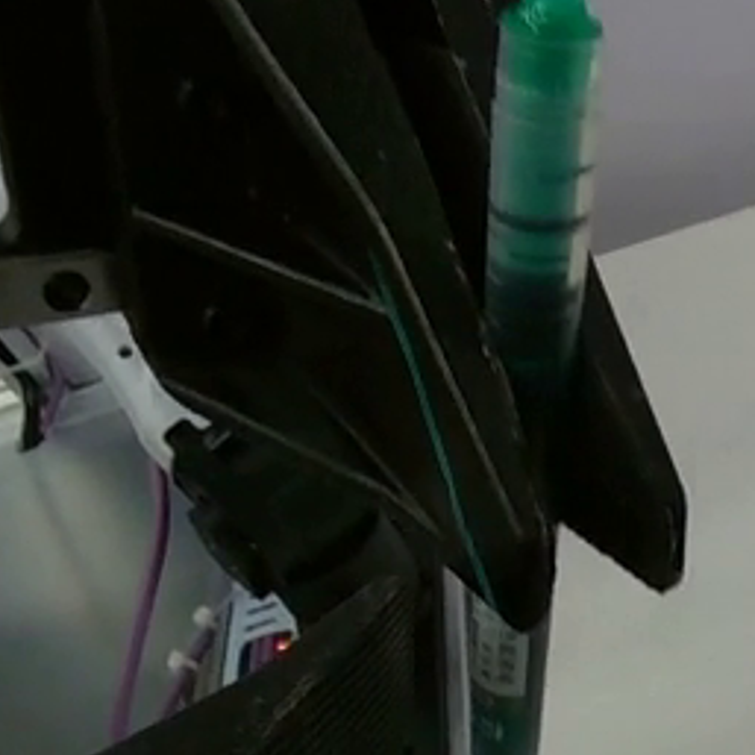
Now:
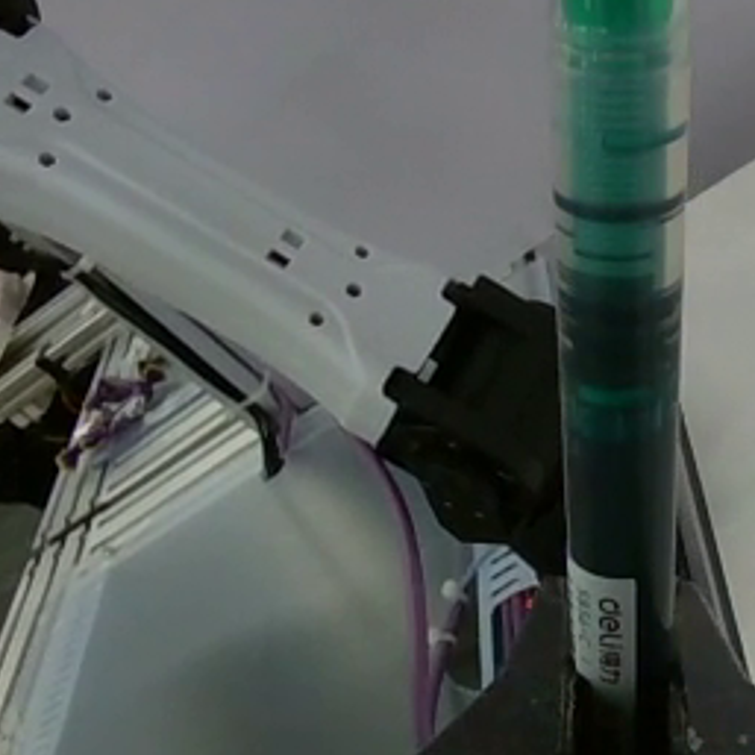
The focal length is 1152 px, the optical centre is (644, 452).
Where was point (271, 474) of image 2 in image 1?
[28, 447]
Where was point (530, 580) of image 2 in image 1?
[287, 624]
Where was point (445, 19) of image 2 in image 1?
hidden
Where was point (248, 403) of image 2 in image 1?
[17, 369]
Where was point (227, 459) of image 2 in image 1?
out of view
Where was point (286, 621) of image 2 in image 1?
[15, 609]
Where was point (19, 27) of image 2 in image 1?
moved
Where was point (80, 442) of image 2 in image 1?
out of view
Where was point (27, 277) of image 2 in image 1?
out of view
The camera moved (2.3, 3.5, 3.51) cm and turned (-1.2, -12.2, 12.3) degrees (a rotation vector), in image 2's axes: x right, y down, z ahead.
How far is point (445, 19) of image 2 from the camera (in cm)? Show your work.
In image 1: hidden, so can't triangulate
Depth by eye: about 67.5 cm
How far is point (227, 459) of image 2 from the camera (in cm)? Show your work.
In image 1: out of view, so can't triangulate
Depth by eye: about 84.7 cm
